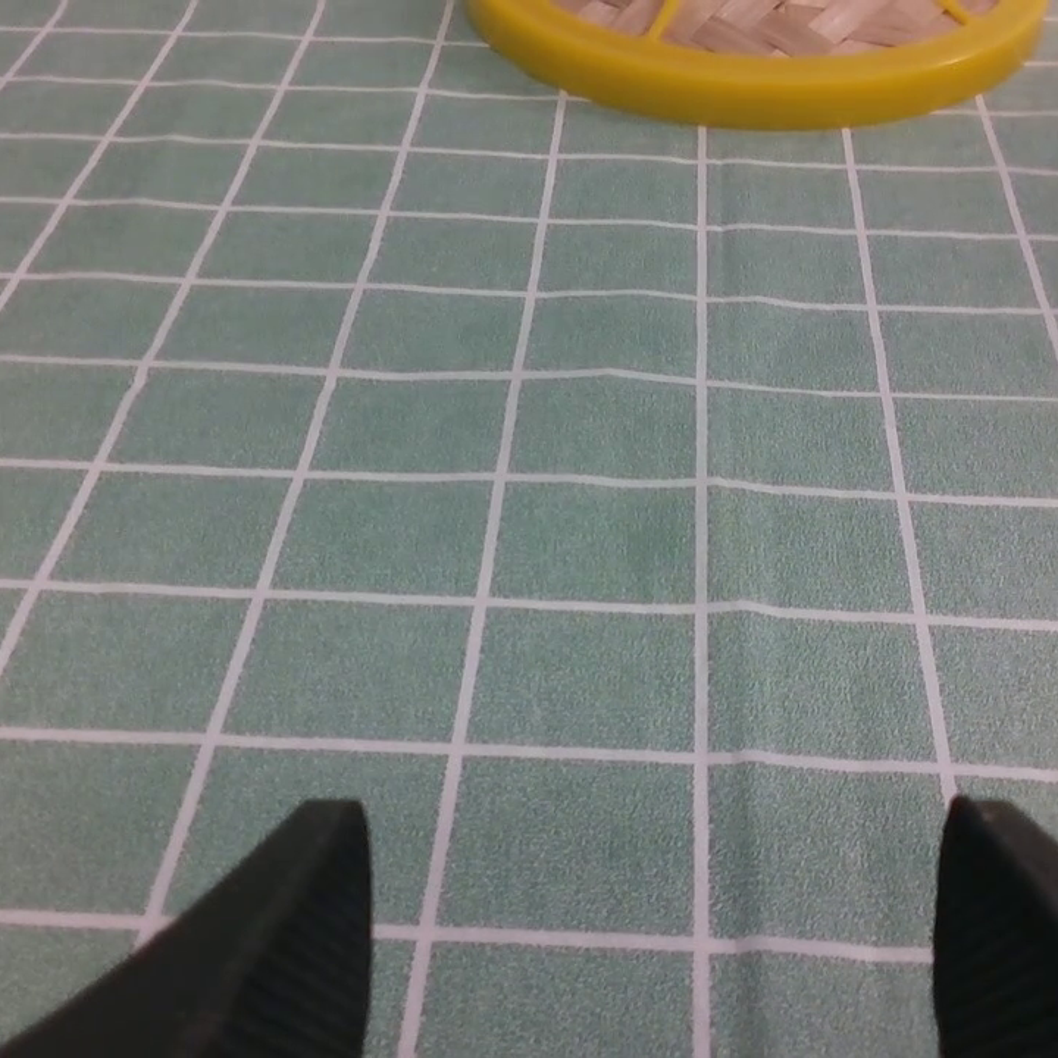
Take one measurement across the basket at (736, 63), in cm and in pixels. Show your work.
Actual size ~ 18.1 cm
Edge pixels: (517, 64), (1020, 64)
Size in pixels = 1020 - 517 = 503 px
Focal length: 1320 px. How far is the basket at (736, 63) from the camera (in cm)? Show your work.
Distance = focal length * actual size / size in pixels = 1320 * 18.1 / 503 = 47.5 cm
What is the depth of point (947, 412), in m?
0.352
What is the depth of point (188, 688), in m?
0.281
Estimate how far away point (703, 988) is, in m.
0.237
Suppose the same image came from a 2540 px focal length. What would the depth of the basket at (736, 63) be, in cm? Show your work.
Distance = focal length * actual size / size in pixels = 2540 * 18.1 / 503 = 91.4 cm
